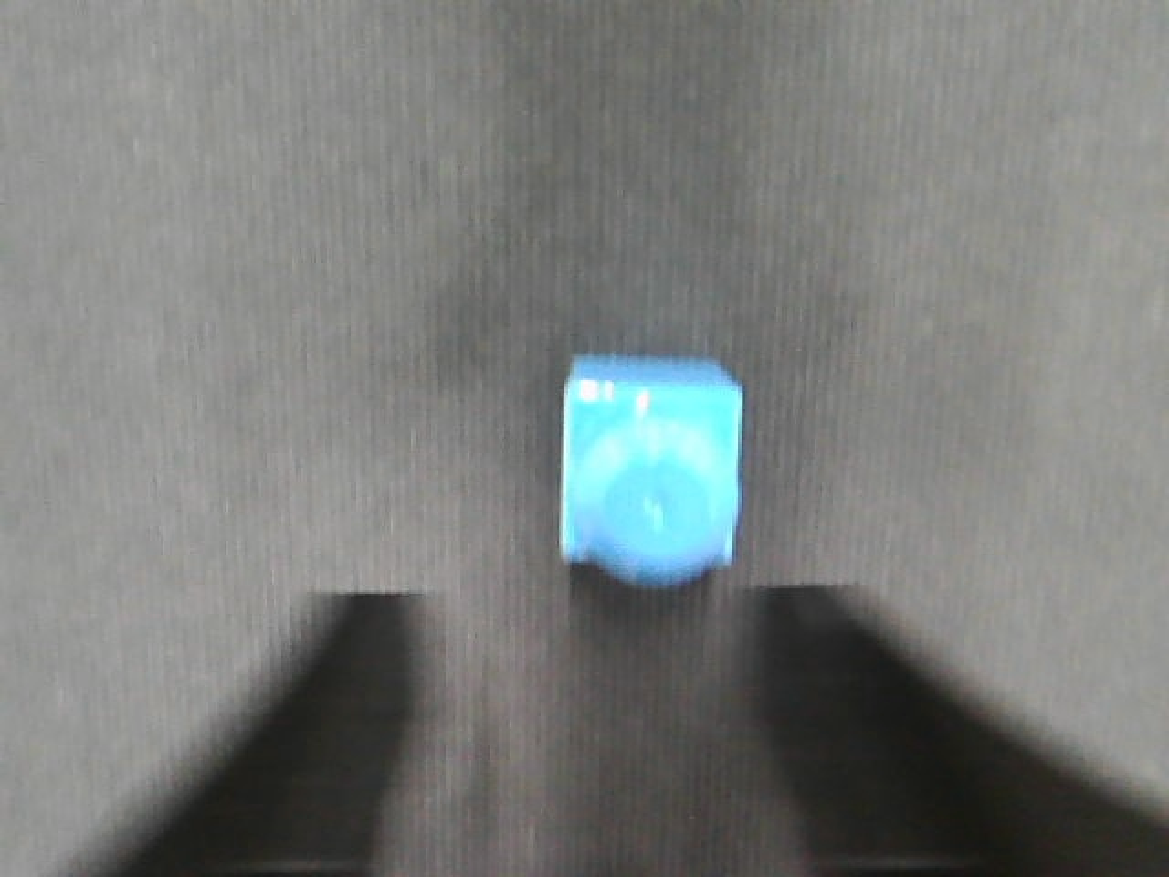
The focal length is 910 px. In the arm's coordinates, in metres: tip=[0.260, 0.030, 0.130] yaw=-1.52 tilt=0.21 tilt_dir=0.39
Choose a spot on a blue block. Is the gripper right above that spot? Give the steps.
Blue block: at (651, 424)
Where the gripper would land: (592, 559)
Offset right in the image: about 0.009 m
Offset up in the image: about 0.022 m
Image right, in the arm's axes = (cos(yaw), sin(yaw)) = (cos(-1.52), sin(-1.52)) = (0.051, -0.999)
Image up, in the arm's axes = (-sin(yaw), cos(yaw)) = (0.999, 0.051)
Move = offset right * image right + offset up * image up = 0.009 * (0.051, -0.999) + 0.022 * (0.999, 0.051) = (0.022, -0.008) m
Target = tip + move = (0.260, 0.030) + (0.022, -0.008) = (0.282, 0.022) m
Distance to move = sqrt(0.022^2 + (-0.008)^2) = 0.023 m
Lined up (within 0.02 m)? 0.023 >= 0.02, so no
